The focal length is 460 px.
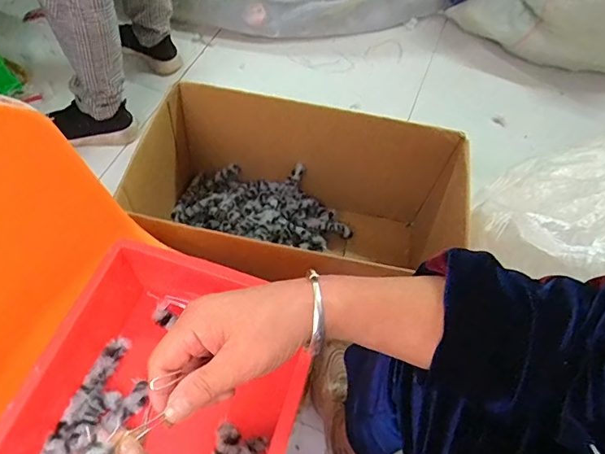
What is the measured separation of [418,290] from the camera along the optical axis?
13.98 inches

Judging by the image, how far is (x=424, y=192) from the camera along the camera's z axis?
0.93 metres

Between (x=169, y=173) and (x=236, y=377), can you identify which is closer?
(x=236, y=377)

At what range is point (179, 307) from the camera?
0.55m

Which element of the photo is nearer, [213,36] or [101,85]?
[101,85]

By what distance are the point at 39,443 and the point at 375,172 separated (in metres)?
0.70

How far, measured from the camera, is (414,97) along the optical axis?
4.085 ft

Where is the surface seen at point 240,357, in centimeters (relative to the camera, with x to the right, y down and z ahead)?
(-4.2, 8.7, 30.5)

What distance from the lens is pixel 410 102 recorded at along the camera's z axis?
126.1 cm

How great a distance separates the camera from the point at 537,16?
116.1 centimetres

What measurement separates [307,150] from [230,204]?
0.18 m

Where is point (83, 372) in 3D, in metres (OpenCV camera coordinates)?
(-0.241, 0.160, 0.496)

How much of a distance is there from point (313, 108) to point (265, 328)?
58.1 cm

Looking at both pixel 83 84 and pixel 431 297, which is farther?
pixel 83 84

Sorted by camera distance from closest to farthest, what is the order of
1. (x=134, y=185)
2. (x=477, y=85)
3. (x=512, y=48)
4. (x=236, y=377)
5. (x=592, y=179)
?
(x=236, y=377), (x=134, y=185), (x=592, y=179), (x=477, y=85), (x=512, y=48)

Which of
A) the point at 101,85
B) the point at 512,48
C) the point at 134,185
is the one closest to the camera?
the point at 134,185

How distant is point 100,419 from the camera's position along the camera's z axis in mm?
469

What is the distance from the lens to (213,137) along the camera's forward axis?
0.89m

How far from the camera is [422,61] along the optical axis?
1186mm

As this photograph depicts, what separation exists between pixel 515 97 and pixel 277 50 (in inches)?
25.01

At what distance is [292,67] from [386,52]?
9.99 inches

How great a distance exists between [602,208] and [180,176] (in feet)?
2.42

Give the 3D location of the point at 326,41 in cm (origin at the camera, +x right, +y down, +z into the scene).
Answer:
(6.4, -50.7, 127.5)
